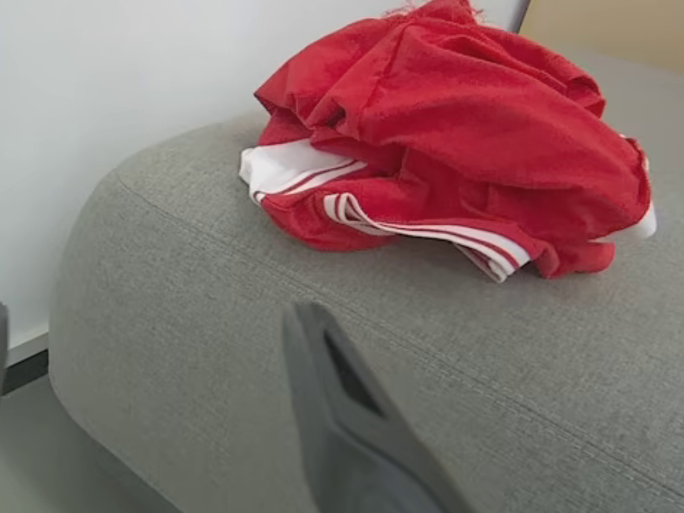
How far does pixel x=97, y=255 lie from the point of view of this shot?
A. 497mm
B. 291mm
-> A.
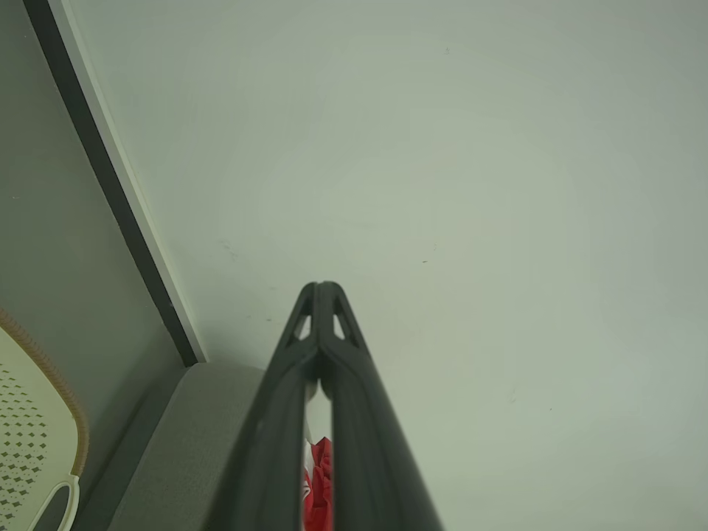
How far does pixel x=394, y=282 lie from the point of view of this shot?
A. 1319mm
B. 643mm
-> B.
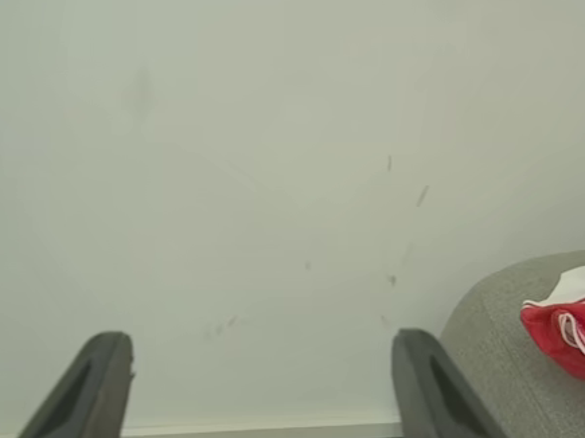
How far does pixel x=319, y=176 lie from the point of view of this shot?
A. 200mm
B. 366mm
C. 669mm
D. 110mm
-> C.
